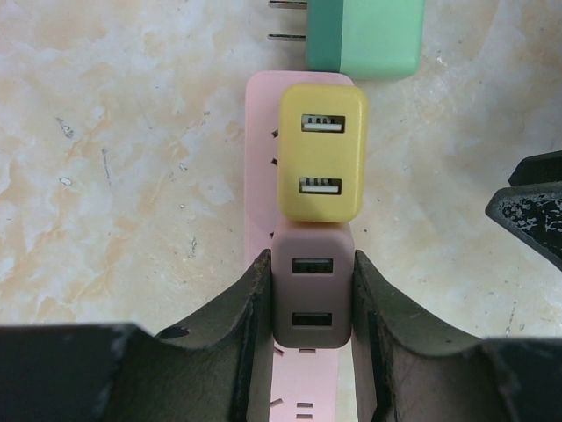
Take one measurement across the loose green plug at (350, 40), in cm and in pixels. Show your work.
Physical size ~ 6.2 cm
Endpoints: (279, 40), (421, 40)
Size in pixels = 421 - 279 = 142 px
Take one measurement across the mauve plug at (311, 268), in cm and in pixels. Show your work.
Physical size ~ 4.0 cm
Endpoints: (308, 348), (314, 223)
Size in pixels = sqrt((314 - 308)**2 + (348 - 223)**2) = 125 px
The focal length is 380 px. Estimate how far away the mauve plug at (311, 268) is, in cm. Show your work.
Distance = focal length * physical size / size in pixels = 380 * 4.0 / 125 = 12.2 cm
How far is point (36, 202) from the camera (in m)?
0.186
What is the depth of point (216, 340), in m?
0.064
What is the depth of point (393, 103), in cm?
17.6
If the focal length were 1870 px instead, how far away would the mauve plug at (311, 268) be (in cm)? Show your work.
Distance = focal length * physical size / size in pixels = 1870 * 4.0 / 125 = 59.8 cm
